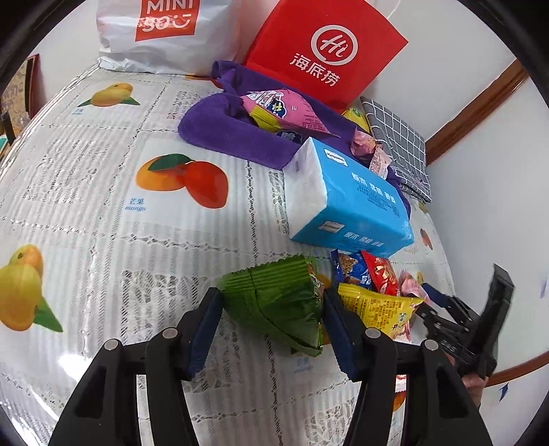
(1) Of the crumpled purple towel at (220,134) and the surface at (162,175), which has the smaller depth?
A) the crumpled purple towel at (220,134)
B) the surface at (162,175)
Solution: B
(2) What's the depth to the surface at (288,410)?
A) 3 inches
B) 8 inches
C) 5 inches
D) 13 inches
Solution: C
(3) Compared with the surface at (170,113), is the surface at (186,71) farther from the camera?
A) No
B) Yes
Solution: B
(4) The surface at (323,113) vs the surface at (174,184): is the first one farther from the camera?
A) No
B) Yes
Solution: B
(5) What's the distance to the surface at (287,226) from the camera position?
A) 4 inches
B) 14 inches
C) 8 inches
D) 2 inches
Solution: C
